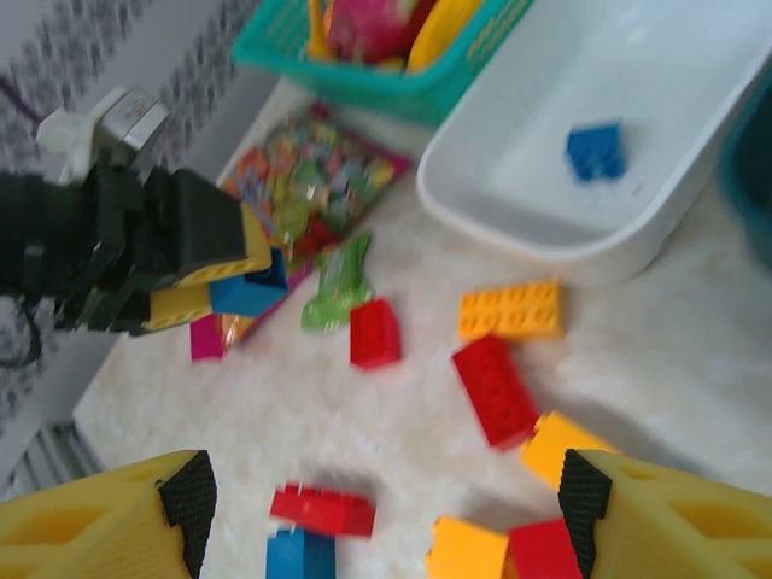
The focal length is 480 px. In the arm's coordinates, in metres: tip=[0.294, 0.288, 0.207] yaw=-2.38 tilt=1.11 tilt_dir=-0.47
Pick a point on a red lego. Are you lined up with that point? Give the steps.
Red lego: pixel (502, 403)
Spot straight below the gripper: (606, 541)
Gap right in the image: about -0.036 m
Gap up in the image: about 0.071 m
Image right, in the arm's axes = (cos(yaw), sin(yaw)) = (cos(-2.38), sin(-2.38)) = (-0.724, -0.690)
Image up, in the arm's axes = (-sin(yaw), cos(yaw)) = (0.690, -0.724)
Move = gap right * image right + gap up * image up = -0.036 * (-0.724, -0.690) + 0.071 * (0.690, -0.724) = (0.075, -0.027) m
New position = tip + move = (0.294, 0.288) + (0.075, -0.027) = (0.369, 0.261) m
Distance to move = sqrt(0.075^2 + (-0.027)^2) = 0.080 m
Lined up (within 0.02 m)? 0.080 >= 0.02, so no
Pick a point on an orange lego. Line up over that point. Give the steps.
Orange lego: pixel (515, 313)
Spot straight below the gripper: (606, 541)
Gap right in the image: about -0.019 m
Gap up in the image: about 0.126 m
Image right, in the arm's axes = (cos(yaw), sin(yaw)) = (cos(-2.38), sin(-2.38)) = (-0.724, -0.690)
Image up, in the arm's axes = (-sin(yaw), cos(yaw)) = (0.690, -0.724)
Move = gap right * image right + gap up * image up = -0.019 * (-0.724, -0.690) + 0.126 * (0.690, -0.724) = (0.101, -0.078) m
New position = tip + move = (0.294, 0.288) + (0.101, -0.078) = (0.395, 0.210) m
Distance to move = sqrt(0.101^2 + (-0.078)^2) = 0.128 m
Lined up already (within 0.02 m)? 0.128 >= 0.02, so no
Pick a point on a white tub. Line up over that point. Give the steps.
White tub: pixel (666, 65)
Spot straight below the gripper: (606, 541)
Gap right in the image: about 0.111 m
Gap up in the image: about 0.289 m
Image right, in the arm's axes = (cos(yaw), sin(yaw)) = (cos(-2.38), sin(-2.38)) = (-0.724, -0.690)
Image up, in the arm's axes = (-sin(yaw), cos(yaw)) = (0.690, -0.724)
Move = gap right * image right + gap up * image up = 0.111 * (-0.724, -0.690) + 0.289 * (0.690, -0.724) = (0.119, -0.286) m
New position = tip + move = (0.294, 0.288) + (0.119, -0.286) = (0.413, 0.002) m
Distance to move = sqrt(0.119^2 + (-0.286)^2) = 0.310 m
Lined up already (within 0.02 m)? 0.310 >= 0.02, so no
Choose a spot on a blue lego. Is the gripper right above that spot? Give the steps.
Blue lego: pixel (298, 554)
Spot straight below the gripper: (606, 541)
Gap right in the image: about -0.173 m
Gap up in the image: about -0.001 m
Image right, in the arm's axes = (cos(yaw), sin(yaw)) = (cos(-2.38), sin(-2.38)) = (-0.724, -0.690)
Image up, in the arm's axes = (-sin(yaw), cos(yaw)) = (0.690, -0.724)
Move = gap right * image right + gap up * image up = -0.173 * (-0.724, -0.690) + (-0.001) * (0.690, -0.724) = (0.125, 0.120) m
New position = tip + move = (0.294, 0.288) + (0.125, 0.120) = (0.419, 0.408) m
Distance to move = sqrt(0.125^2 + 0.120^2) = 0.173 m
Lined up (within 0.02 m)? 0.173 >= 0.02, so no
